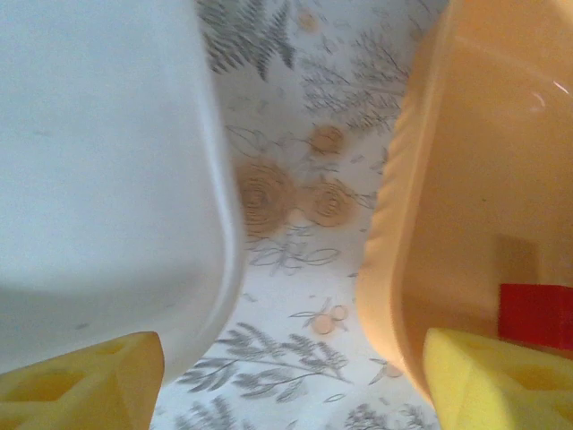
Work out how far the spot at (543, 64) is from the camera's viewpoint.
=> 0.241 m.
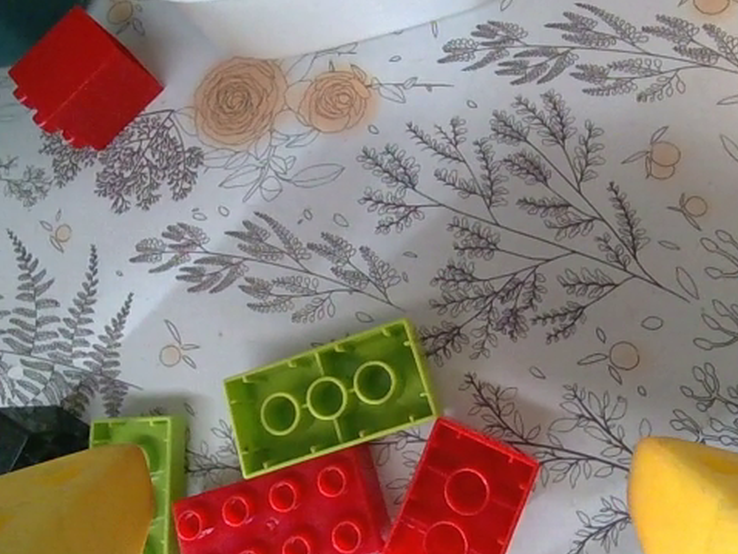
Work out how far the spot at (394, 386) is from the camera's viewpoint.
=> 0.186 m.
